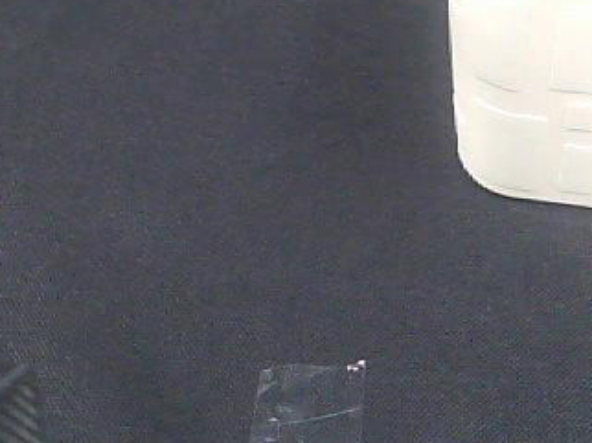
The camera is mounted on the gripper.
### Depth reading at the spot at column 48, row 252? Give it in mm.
442 millimetres from the camera.

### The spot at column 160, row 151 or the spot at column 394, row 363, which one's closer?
The spot at column 394, row 363, it seems.

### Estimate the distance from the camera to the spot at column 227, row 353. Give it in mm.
399 millimetres, roughly.

